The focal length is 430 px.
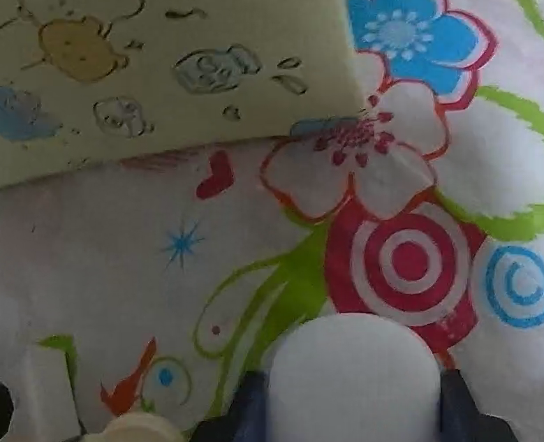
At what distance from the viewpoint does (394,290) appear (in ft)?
0.41

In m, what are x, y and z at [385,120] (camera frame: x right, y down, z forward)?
(0.039, -0.036, 0.145)

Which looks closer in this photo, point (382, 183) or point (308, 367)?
point (308, 367)

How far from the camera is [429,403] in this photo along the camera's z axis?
0.10 meters

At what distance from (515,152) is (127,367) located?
153mm

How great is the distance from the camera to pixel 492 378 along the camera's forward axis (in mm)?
109

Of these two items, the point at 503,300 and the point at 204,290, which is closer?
the point at 503,300

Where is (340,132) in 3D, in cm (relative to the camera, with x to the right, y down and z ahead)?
(2.3, -3.1, 14.7)

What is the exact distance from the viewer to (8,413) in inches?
3.68

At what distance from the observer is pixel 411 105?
0.477ft

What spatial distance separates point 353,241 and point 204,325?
2.14 inches

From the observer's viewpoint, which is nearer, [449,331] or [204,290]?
[449,331]

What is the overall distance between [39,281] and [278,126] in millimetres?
110

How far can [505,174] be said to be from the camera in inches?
5.09

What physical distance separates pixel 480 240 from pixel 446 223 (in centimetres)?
1.2

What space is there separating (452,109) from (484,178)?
0.095ft

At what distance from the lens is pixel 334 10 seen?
89 millimetres

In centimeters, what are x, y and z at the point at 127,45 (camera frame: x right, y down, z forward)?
(-3.7, -4.4, 9.7)

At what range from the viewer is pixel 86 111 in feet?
0.40

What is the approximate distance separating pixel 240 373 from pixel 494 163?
10.9 centimetres

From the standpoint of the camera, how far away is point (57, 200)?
164 mm
